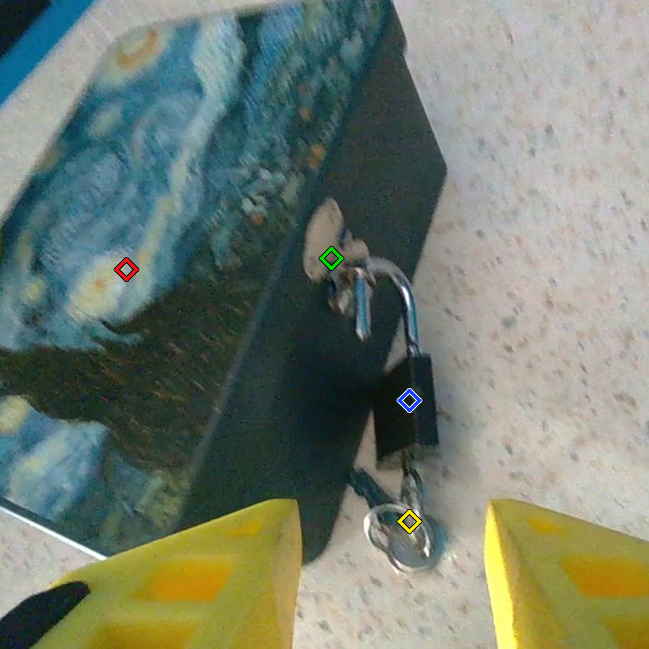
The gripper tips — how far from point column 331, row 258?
Point column 331, row 258 is 7.7 centimeters away.
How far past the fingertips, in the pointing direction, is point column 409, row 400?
6.1 centimeters forward.
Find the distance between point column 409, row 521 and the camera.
It's 15.7 centimeters away.
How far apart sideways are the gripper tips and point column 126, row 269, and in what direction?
Roughly 7.4 centimeters to the left for point column 126, row 269.
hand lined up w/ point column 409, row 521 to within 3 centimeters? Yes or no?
no
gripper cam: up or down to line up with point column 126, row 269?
It's up.
